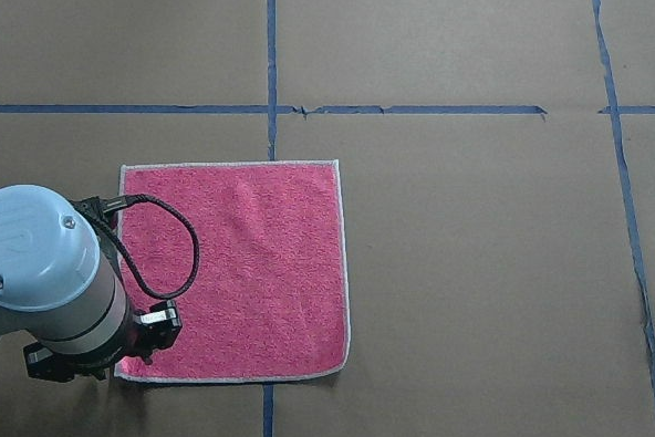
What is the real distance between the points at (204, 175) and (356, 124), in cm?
18.6
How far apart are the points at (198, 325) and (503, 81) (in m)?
0.455
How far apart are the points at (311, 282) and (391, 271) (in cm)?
8.7
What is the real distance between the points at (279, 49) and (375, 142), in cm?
16.4
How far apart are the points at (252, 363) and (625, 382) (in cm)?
38.1
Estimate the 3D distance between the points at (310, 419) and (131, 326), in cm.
24.0
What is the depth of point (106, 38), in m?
0.934
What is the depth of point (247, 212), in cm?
84.5
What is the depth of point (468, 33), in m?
0.937
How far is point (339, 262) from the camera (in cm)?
83.1
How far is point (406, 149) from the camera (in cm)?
88.2
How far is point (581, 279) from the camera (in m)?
0.828
